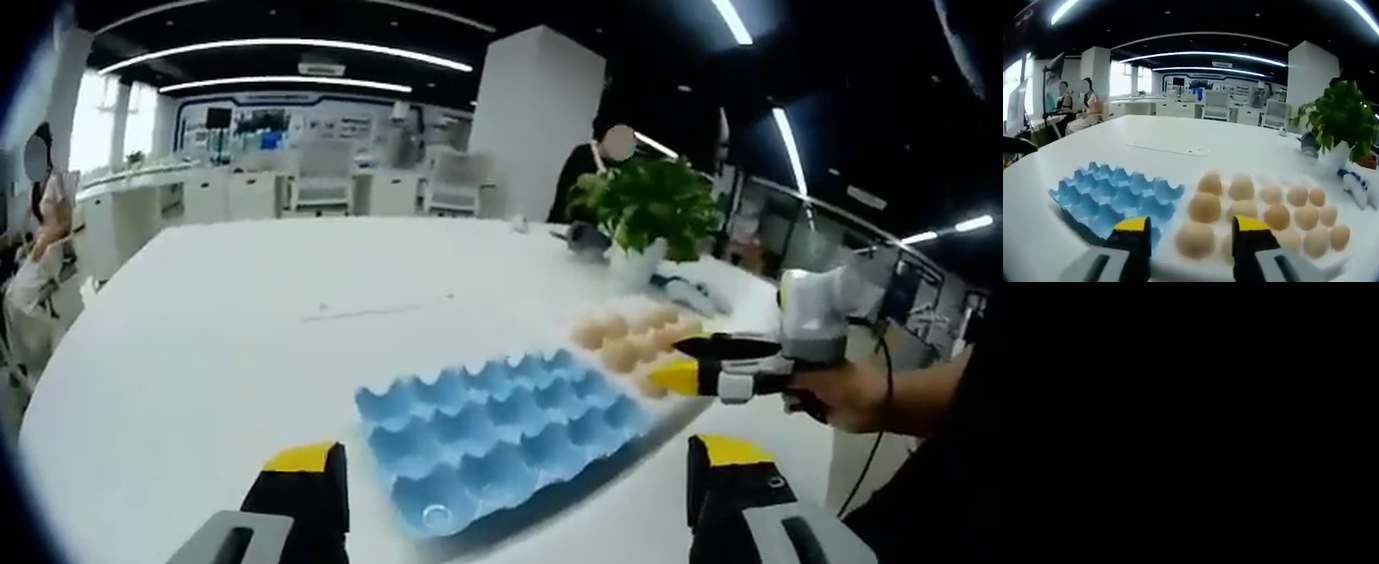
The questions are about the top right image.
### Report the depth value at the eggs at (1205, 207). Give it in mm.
~165 millimeters

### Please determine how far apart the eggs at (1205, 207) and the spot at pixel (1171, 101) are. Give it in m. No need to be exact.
~2.64 meters

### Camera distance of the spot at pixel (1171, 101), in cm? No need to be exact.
~264 centimeters

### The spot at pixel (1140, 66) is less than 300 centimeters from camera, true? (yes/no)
no

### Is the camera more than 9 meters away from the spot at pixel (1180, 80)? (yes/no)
no

